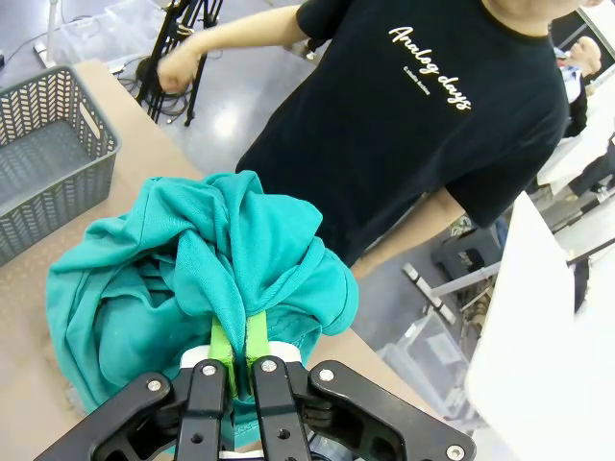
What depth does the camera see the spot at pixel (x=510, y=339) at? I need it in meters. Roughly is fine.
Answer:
0.89 metres.
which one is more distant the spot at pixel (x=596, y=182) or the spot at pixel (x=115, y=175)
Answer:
The spot at pixel (x=596, y=182).
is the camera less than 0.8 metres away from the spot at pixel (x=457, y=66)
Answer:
Yes.
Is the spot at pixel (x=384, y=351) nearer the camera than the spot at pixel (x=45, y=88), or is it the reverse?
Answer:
The spot at pixel (x=45, y=88).
